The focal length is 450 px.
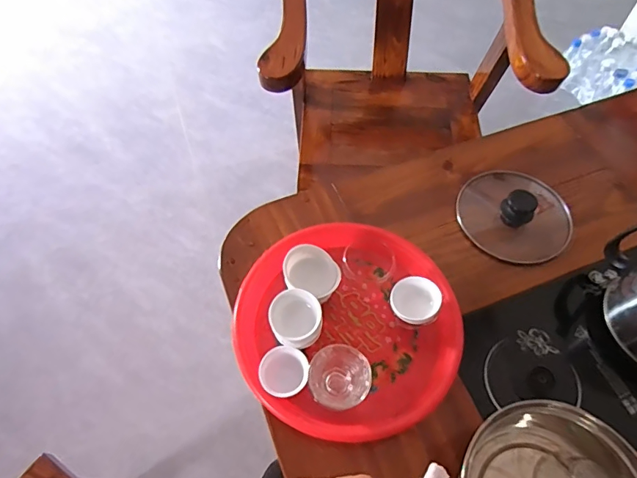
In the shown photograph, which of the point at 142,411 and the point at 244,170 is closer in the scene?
the point at 142,411

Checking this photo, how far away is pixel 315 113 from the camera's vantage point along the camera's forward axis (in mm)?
1206

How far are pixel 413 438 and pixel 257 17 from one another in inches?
84.50

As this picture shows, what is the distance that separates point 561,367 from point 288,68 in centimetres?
72.0

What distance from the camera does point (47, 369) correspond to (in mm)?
1256

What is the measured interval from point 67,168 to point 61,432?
2.849ft

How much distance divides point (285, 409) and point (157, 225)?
43.51 inches

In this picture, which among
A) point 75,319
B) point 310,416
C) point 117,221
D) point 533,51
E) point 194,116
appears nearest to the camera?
point 310,416

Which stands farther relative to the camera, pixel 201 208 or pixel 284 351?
pixel 201 208

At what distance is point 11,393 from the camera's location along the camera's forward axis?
1.220 meters

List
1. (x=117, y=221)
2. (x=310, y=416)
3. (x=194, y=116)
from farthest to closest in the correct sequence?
(x=194, y=116), (x=117, y=221), (x=310, y=416)

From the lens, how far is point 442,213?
0.629 meters

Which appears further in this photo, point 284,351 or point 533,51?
point 533,51

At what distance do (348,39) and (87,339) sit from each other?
65.97 inches

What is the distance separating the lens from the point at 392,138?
1142mm

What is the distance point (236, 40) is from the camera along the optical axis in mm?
2075

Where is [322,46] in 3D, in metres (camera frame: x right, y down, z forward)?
(0.018, -0.880, 2.053)

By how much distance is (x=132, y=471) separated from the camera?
1090 mm

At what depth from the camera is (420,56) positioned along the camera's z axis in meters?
2.086

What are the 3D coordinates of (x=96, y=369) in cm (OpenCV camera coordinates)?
(-61.9, 36.3, 125.3)

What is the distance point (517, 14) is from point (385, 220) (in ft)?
2.058

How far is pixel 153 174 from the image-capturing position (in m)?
1.588

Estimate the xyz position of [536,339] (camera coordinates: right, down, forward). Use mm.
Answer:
(257, 119, 531)
